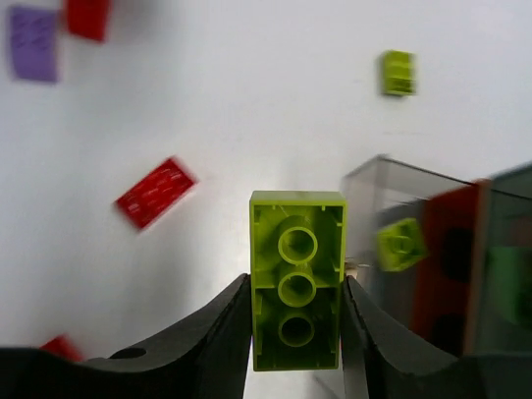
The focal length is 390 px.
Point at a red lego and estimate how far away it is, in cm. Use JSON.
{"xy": [85, 15], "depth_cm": 32.3}
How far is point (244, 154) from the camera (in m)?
0.37
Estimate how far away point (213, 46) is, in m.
0.37
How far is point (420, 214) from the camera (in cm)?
33.3
